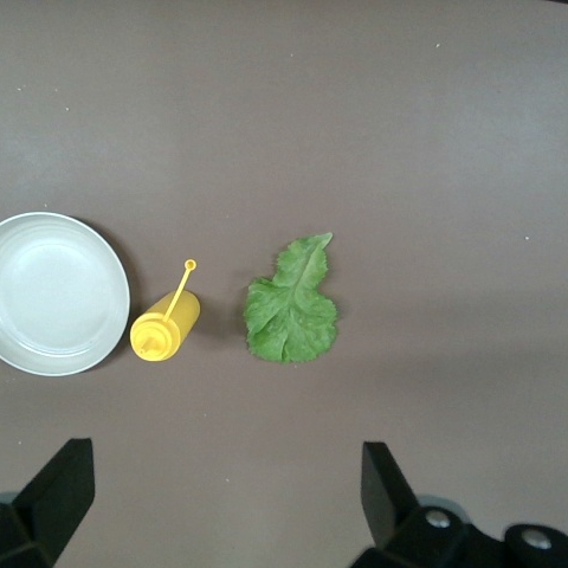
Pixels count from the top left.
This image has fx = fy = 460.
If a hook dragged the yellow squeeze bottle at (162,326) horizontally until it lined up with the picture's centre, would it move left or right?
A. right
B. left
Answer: A
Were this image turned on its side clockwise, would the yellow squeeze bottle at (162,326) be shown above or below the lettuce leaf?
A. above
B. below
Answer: A
